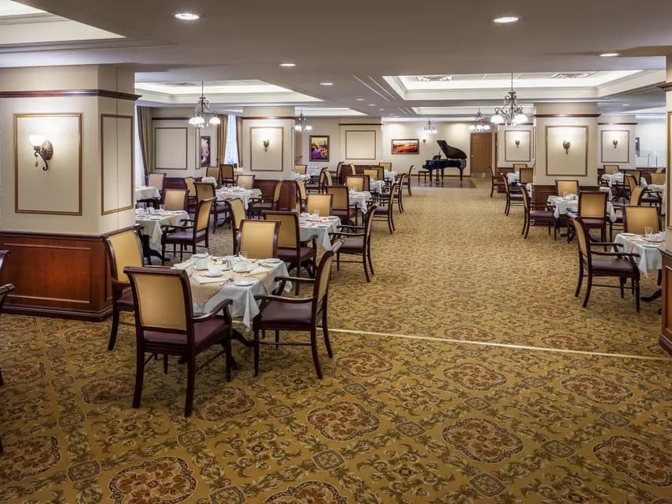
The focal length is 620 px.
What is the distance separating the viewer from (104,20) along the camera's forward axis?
4230 millimetres

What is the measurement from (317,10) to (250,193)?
30.1 ft

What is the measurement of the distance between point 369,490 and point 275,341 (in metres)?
2.12

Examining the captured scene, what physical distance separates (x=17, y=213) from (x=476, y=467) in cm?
526

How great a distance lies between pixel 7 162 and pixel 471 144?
2504 centimetres

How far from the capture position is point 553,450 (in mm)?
3594

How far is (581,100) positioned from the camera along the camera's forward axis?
1265 cm

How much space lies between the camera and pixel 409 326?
5993 millimetres

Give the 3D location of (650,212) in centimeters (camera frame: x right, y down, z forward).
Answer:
(390, -50, 782)

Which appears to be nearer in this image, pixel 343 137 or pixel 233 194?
pixel 233 194

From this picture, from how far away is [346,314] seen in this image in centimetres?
642

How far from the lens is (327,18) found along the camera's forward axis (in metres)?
4.34

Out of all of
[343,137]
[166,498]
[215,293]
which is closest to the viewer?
[166,498]

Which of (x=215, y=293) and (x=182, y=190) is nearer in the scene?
(x=215, y=293)

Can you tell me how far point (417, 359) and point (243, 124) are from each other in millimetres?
10651

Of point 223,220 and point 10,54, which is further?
point 223,220

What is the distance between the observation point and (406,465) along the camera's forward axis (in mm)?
3404

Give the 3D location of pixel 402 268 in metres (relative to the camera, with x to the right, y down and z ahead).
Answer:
(0.93, 0.24, 8.71)

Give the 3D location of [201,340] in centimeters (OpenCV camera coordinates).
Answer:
(-89, 58, 410)

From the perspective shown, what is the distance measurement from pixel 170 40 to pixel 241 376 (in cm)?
279

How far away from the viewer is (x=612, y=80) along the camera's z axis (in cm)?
1160

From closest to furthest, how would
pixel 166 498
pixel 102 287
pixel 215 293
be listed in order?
pixel 166 498, pixel 215 293, pixel 102 287

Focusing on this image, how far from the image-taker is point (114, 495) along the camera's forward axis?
3.07 meters
